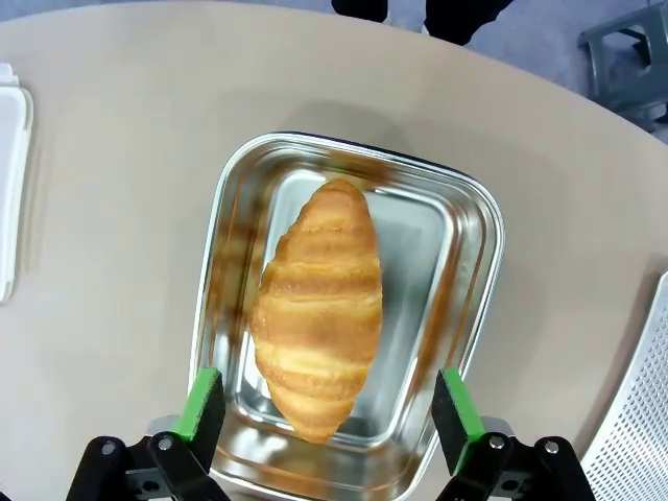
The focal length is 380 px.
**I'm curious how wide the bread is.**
6.5 centimetres

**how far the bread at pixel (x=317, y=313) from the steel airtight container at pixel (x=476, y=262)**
7.7 centimetres

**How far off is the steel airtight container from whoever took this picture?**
16.7 centimetres

